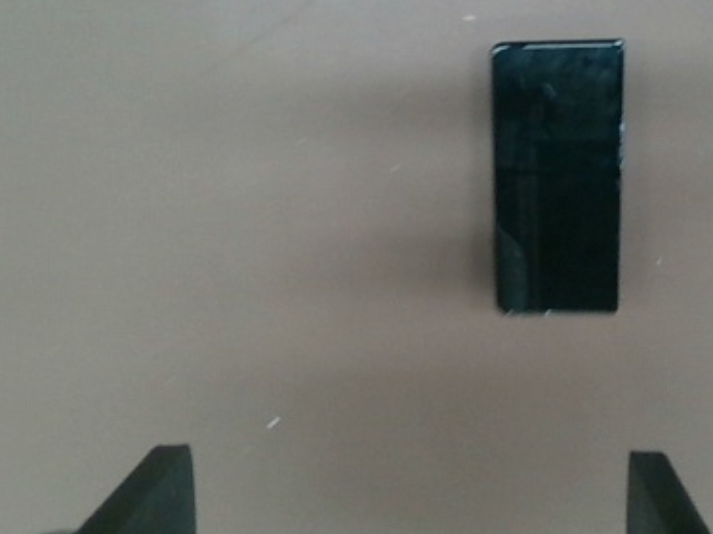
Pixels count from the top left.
- How far is the phone laterally from where the fingertips are?
- My estimate is 2.5 inches to the right.
